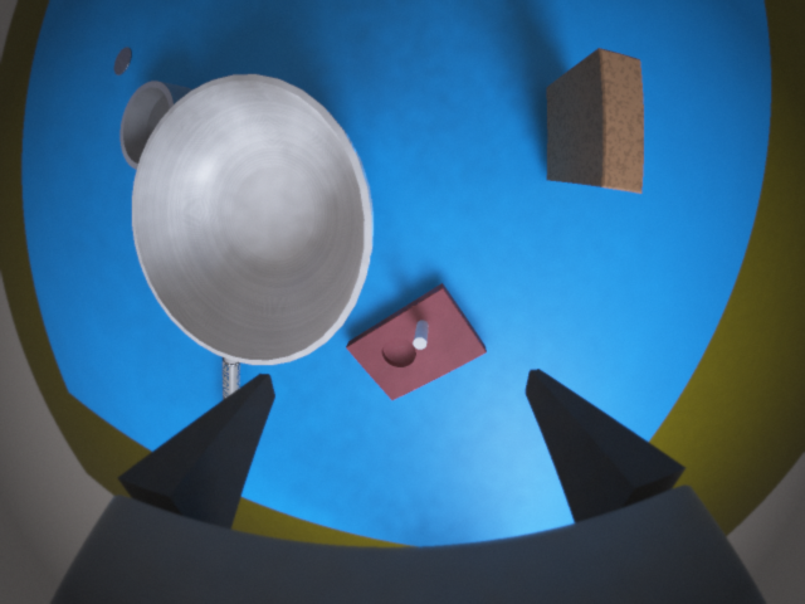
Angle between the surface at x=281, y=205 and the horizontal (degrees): 0
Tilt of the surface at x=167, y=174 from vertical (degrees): 24
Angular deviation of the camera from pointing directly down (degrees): 24
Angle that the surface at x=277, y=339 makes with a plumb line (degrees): 20
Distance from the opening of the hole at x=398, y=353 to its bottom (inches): 0.2
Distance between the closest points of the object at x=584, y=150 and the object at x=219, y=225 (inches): 3.4
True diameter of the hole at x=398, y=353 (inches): 0.8
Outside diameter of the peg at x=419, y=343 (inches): 0.3
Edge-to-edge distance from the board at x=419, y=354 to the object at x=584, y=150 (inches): 3.3
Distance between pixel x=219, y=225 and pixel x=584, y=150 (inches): 8.1
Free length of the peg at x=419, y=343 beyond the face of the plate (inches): 0.8
